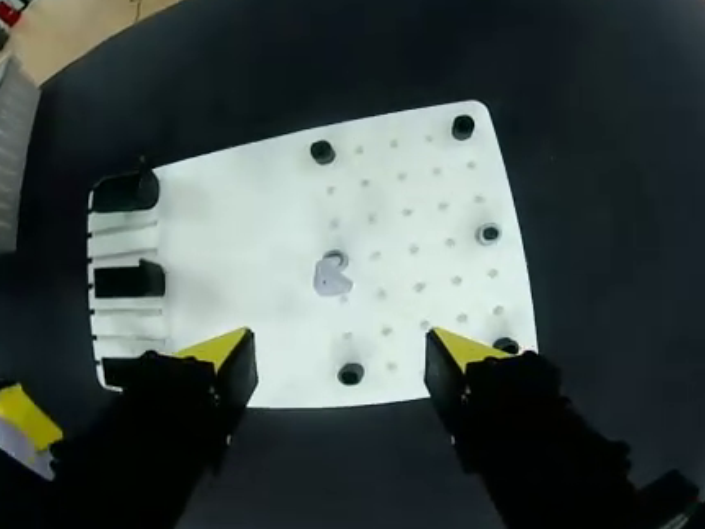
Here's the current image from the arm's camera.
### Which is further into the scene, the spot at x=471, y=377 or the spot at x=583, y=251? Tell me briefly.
Farther: the spot at x=583, y=251

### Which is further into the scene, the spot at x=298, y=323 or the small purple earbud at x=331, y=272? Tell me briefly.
Farther: the spot at x=298, y=323

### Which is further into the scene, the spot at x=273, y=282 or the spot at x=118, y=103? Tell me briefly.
Farther: the spot at x=118, y=103

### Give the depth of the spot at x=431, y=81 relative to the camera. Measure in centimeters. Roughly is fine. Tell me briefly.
Roughly 19 cm.

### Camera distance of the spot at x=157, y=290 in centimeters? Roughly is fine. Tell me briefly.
Roughly 19 cm from the viewpoint.

